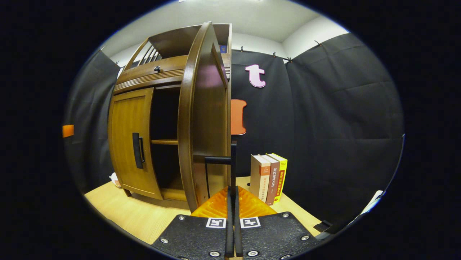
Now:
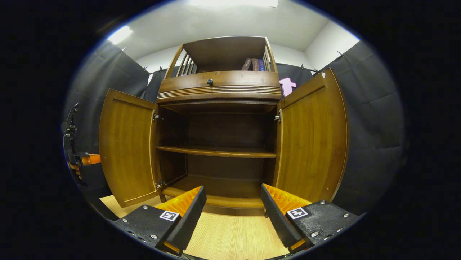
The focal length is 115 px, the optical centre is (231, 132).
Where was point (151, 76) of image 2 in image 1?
[121, 70]
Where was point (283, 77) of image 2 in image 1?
[251, 64]
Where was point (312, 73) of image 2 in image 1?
[285, 61]
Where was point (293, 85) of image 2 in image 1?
[261, 72]
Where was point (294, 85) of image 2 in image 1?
[262, 72]
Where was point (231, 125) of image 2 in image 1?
hidden
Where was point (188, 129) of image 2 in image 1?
hidden
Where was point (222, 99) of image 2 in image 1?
[166, 84]
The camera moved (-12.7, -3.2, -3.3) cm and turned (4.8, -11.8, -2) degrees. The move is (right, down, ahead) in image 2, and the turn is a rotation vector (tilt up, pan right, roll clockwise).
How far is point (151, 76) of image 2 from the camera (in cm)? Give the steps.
In image 1: (121, 70)
Lens distortion: too large to triangulate
Estimated depth ~ 107.4 cm
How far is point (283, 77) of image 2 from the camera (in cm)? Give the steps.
In image 1: (251, 64)
Lens distortion: too large to triangulate
Estimated depth ~ 101.1 cm
